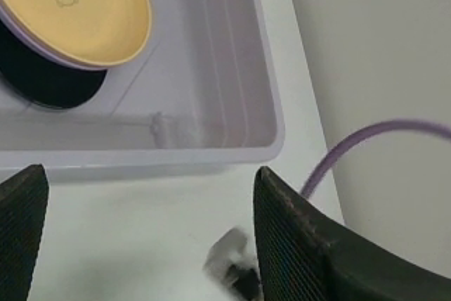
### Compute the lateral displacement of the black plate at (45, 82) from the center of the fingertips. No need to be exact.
Left by 11 centimeters.

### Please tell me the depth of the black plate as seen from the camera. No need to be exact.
Around 53 centimeters.

